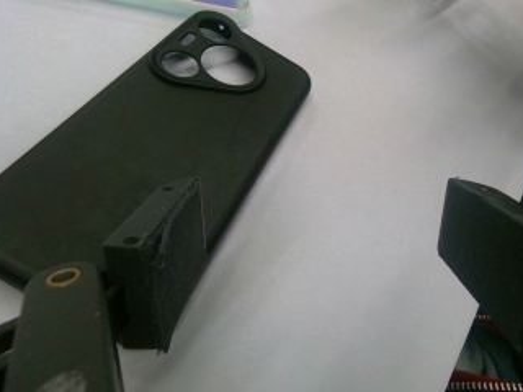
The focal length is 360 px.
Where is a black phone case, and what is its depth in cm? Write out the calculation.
Location: (167, 128)
Edges: (17, 284), (288, 61)
Size in pixels = √((288 - 17)² + (284 - 61)²) = 351 px
Physical size ≈ 16.2 cm
Distance from the camera = focal length · physical size / size in pixels = 360 · 16.2 / 351 = 16.6 cm
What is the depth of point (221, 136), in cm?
16.1
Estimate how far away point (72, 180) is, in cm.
13.0
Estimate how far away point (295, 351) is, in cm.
13.9
